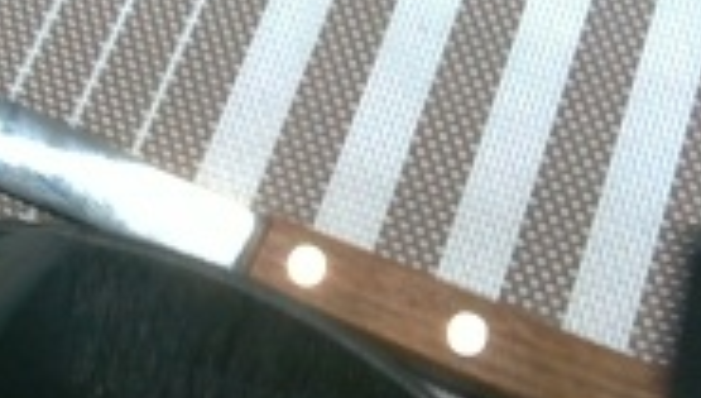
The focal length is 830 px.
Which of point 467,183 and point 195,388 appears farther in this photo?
point 467,183

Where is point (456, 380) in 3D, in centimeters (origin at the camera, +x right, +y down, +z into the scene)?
(1.6, 2.9, 13.0)

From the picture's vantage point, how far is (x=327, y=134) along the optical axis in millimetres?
148

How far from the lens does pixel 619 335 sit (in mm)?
141

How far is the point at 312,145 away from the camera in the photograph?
14.8cm

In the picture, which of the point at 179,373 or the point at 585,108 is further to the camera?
the point at 585,108

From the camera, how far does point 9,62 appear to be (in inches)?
5.89

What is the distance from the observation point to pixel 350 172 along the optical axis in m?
0.146

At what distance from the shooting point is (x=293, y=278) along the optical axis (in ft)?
0.428

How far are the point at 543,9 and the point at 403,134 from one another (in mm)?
36

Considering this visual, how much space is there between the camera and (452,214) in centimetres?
14.5

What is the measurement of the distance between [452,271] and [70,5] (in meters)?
0.087

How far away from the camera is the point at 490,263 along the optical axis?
0.143m

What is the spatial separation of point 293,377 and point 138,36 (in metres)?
0.074

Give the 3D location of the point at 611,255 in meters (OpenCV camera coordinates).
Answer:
(0.044, 0.010, 0.144)

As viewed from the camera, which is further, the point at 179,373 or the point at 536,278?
the point at 536,278

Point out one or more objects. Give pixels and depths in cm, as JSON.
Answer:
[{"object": "knife", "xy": [395, 316], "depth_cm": 12.9}, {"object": "striped placemat", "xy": [551, 17], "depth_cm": 15.6}]
